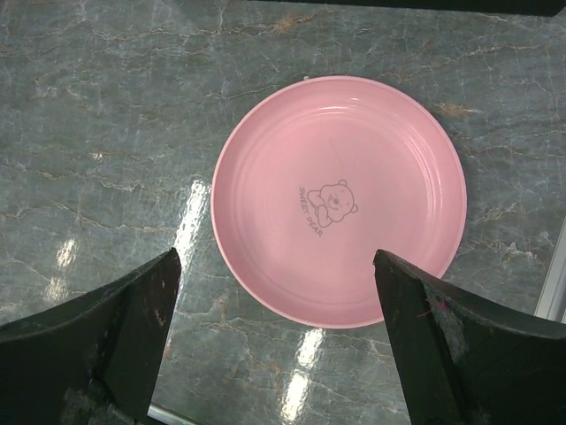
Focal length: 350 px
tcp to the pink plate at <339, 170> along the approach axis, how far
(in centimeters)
Something like 13.7 centimeters.
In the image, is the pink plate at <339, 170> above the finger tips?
Yes.
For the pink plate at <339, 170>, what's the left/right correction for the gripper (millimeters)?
52 millimeters right or so.
